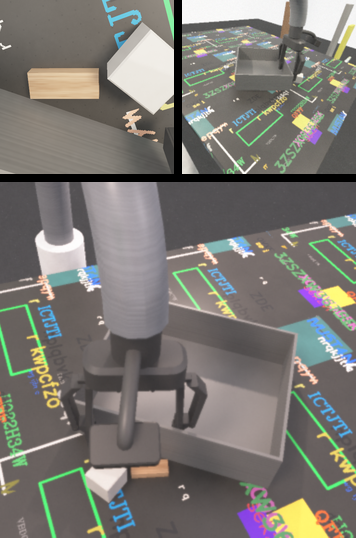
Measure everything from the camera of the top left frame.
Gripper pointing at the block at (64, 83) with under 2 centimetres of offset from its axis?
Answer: no
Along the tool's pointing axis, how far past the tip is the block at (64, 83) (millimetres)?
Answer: 14
